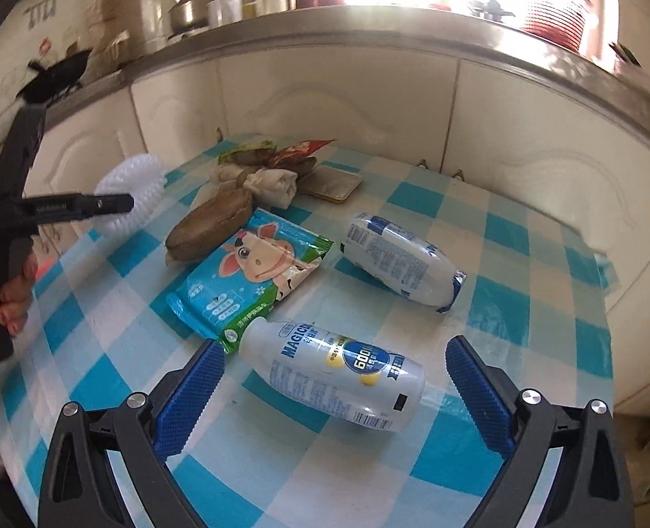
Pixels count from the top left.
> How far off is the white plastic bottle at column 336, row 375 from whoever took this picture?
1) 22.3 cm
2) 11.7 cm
2
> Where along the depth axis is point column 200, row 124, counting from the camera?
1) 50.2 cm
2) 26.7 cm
1
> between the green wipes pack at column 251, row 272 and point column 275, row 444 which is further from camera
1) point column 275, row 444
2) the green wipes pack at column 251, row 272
2
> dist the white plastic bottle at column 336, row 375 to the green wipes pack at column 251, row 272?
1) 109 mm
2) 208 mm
1
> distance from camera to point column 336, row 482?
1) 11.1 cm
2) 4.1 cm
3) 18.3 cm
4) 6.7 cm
1
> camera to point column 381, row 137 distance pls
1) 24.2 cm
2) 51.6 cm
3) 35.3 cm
3
